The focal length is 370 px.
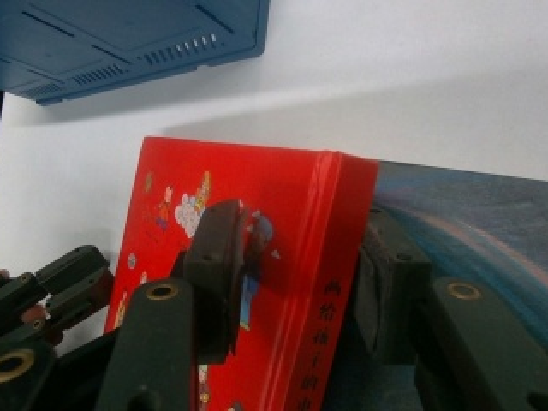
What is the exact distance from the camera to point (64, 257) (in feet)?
0.77

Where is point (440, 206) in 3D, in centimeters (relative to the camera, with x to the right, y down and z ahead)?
(4.8, 0.0, 10.8)

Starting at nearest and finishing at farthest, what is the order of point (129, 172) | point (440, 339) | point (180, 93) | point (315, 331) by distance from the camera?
point (440, 339)
point (315, 331)
point (180, 93)
point (129, 172)

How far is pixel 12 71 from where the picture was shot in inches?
9.85

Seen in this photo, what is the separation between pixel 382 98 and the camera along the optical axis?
6.18 inches

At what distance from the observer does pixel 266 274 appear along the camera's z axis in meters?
0.09

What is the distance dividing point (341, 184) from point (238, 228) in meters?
0.03

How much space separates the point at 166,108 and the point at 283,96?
0.285 feet

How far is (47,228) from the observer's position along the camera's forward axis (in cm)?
30.1

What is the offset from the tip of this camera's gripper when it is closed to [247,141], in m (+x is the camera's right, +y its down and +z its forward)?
(-0.018, -0.042, 0.082)

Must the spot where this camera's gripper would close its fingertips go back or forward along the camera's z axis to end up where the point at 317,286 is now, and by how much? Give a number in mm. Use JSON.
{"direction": "back", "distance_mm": 31}

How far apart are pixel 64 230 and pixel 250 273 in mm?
249

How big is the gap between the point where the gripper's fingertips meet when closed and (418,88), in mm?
85

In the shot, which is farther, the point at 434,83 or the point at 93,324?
the point at 93,324

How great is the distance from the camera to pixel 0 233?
0.35m

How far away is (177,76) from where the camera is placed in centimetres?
23.0

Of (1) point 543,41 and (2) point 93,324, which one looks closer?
(1) point 543,41

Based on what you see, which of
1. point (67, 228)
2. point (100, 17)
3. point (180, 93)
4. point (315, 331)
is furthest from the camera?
point (67, 228)

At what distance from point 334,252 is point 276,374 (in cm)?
3.9

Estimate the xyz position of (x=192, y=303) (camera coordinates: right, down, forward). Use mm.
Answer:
(-15, 18, 66)

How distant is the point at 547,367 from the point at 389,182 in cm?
7.0

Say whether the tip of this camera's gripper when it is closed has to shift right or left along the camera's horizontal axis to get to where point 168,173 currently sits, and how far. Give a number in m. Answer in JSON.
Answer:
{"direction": "left", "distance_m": 0.054}

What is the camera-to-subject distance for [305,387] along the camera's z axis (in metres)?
0.09

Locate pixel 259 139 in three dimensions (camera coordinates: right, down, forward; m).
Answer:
(-0.008, -0.034, 0.190)

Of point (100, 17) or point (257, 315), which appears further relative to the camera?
point (100, 17)

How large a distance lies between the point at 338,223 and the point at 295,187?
1.4 centimetres

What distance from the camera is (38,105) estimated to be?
0.33 metres
